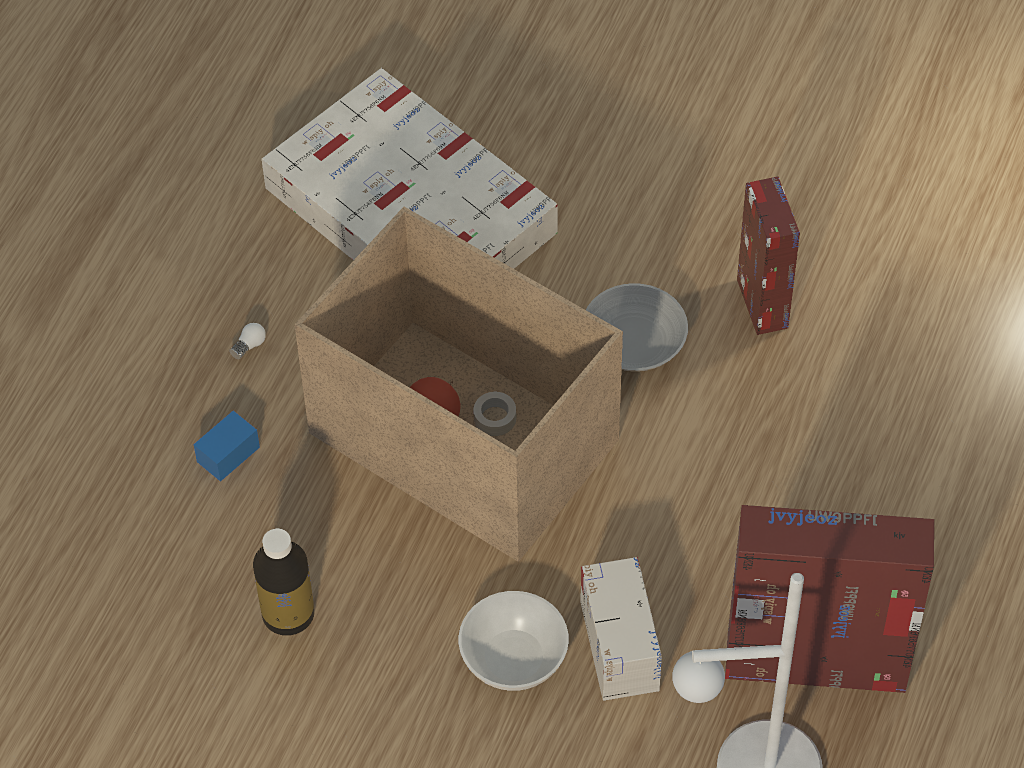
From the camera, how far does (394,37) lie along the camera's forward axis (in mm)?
3571

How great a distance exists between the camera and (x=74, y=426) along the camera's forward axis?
3.24 m

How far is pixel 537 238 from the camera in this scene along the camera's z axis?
335.9 centimetres

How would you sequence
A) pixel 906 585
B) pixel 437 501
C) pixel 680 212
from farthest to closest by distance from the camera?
pixel 680 212
pixel 437 501
pixel 906 585

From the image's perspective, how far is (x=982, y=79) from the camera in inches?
138.57

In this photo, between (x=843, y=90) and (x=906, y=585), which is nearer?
(x=906, y=585)

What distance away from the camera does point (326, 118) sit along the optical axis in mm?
3420

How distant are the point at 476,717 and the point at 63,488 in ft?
1.84

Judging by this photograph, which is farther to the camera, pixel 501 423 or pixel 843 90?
pixel 843 90

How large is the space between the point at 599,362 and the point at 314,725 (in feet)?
1.65

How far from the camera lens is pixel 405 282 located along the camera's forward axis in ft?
10.62

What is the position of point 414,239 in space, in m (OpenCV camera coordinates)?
(-0.111, -0.165, 3.168)

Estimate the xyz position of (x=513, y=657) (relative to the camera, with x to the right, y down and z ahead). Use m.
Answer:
(0.002, 0.301, 3.061)

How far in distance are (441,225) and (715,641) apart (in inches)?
24.41

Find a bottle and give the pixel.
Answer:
[283, 584]

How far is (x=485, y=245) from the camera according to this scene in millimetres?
3308

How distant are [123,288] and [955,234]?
3.320 ft

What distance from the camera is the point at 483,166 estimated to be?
337.5 cm
